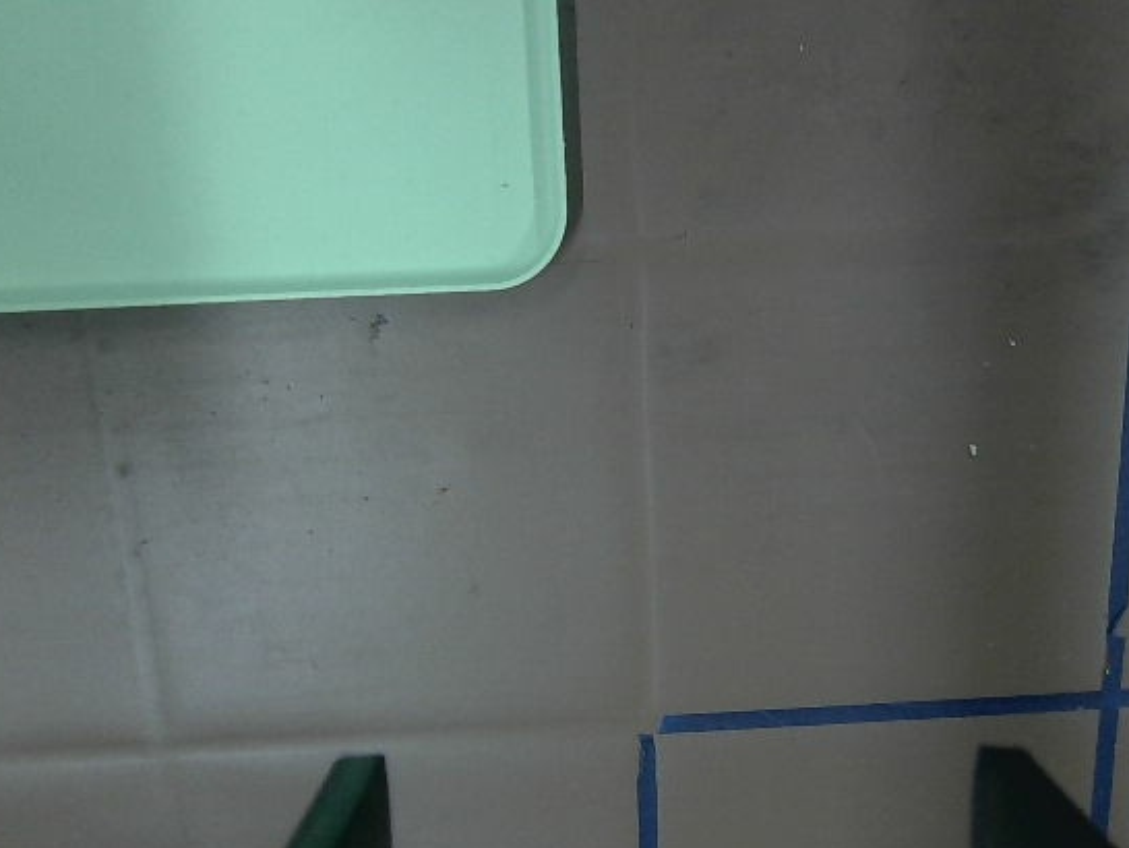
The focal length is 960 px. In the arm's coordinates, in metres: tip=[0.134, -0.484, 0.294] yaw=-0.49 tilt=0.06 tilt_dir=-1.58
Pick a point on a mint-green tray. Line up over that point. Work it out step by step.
Mint-green tray: at (189, 116)
Going straight down, the gripper lands at: (617, 457)
Offset right in the picture ≈ -0.179 m
Offset up in the picture ≈ 0.156 m
Picture right, in the arm's axes = (cos(yaw), sin(yaw)) = (cos(-0.49), sin(-0.49)) = (0.882, -0.471)
Picture up, in the arm's axes = (-sin(yaw), cos(yaw)) = (0.471, 0.882)
Move = offset right * picture right + offset up * picture up = -0.179 * (0.882, -0.471) + 0.156 * (0.471, 0.882) = (-0.084, 0.222) m
Target = tip + move = (0.134, -0.484) + (-0.084, 0.222) = (0.050, -0.262) m
Length of the move = sqrt((-0.084)^2 + 0.222^2) = 0.237 m
Lined up to begin with (within 0.02 m)? 0.237 >= 0.02, so no
